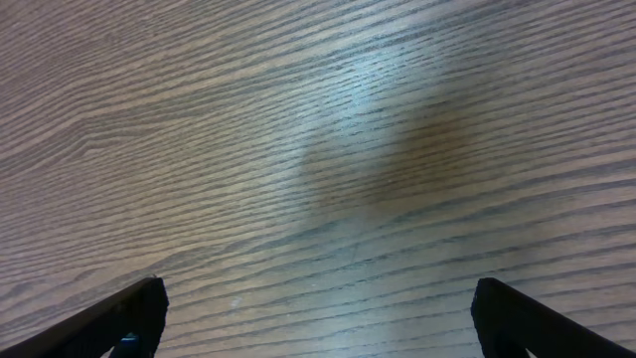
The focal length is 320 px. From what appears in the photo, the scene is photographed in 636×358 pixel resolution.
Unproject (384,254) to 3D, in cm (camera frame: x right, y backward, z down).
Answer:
(3.9, -18.2, 4.3)

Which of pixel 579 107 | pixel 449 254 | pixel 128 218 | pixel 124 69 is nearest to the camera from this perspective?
pixel 579 107

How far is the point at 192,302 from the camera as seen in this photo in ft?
0.728

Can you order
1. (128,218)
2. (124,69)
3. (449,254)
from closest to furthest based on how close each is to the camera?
1. (449,254)
2. (124,69)
3. (128,218)

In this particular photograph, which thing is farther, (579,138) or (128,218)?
(128,218)

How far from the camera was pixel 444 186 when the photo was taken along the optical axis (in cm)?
16.6

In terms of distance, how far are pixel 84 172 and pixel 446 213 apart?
0.234 metres

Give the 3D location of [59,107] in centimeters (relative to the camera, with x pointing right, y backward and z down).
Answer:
(-17.2, -21.4, -4.7)

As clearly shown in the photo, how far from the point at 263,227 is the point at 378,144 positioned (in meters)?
0.084

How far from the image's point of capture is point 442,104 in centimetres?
15.8

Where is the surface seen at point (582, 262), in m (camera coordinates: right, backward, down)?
(0.133, -0.158, 0.042)

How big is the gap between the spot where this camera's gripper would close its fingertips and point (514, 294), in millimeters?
52

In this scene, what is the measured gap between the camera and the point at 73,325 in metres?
0.064

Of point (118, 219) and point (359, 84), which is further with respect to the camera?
point (118, 219)

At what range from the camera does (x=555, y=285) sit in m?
0.163

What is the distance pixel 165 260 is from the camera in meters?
0.219

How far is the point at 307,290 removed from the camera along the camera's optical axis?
0.650 ft

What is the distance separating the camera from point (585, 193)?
151 millimetres

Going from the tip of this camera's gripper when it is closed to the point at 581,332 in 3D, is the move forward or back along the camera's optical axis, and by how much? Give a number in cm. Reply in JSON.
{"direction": "back", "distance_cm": 3.3}

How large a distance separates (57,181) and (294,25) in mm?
201

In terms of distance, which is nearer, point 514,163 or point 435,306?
point 514,163

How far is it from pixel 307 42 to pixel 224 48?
1.89 inches

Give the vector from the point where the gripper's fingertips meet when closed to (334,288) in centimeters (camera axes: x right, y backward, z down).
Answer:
(1.2, -9.9, 3.2)

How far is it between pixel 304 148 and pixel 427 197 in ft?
0.233

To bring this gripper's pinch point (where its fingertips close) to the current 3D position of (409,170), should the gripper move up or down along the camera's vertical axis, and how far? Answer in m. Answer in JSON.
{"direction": "up", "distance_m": 0.039}

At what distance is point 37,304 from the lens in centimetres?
26.1

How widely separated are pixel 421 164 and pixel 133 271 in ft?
0.684
